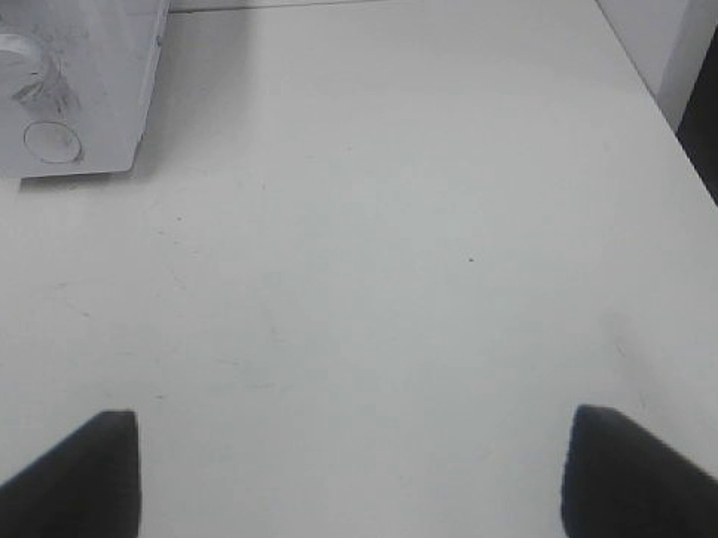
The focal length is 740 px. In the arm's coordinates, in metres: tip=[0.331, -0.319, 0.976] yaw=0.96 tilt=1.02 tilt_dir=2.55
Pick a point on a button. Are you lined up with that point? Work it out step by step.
Button: pixel (52, 141)
Where the gripper would land if it went straight down: below the image
Offset right in the image ≈ -0.197 m
Offset up in the image ≈ 0.323 m
Image right, in the arm's axes = (cos(yaw), sin(yaw)) = (cos(0.96), sin(0.96)) = (0.574, 0.819)
Image up, in the arm's axes = (-sin(yaw), cos(yaw)) = (-0.819, 0.574)
Move = offset right × image right + offset up × image up = -0.197 × (0.574, 0.819) + 0.323 × (-0.819, 0.574) = (-0.378, 0.024) m
New position = tip + move = (0.331, -0.319) + (-0.378, 0.024) = (-0.047, -0.295) m
Distance to move = √((-0.378)² + 0.024²) = 0.379 m
Lined up (within 0.02 m)? 0.379 ≥ 0.02, so no
